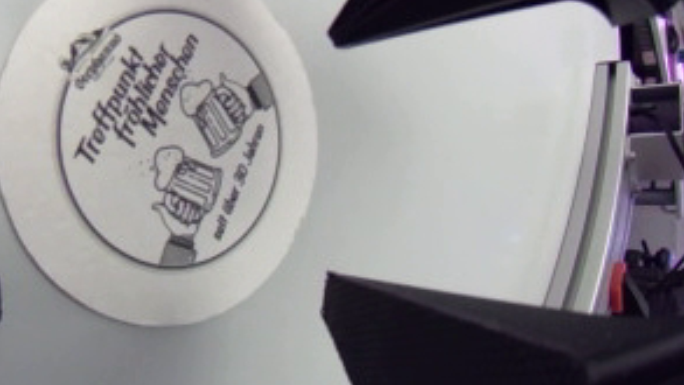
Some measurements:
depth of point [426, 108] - 0.229 metres
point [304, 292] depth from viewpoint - 0.175 metres
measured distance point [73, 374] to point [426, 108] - 0.173 metres
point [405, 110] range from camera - 0.216 metres
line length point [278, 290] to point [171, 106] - 0.068 metres
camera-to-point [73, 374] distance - 0.115 metres
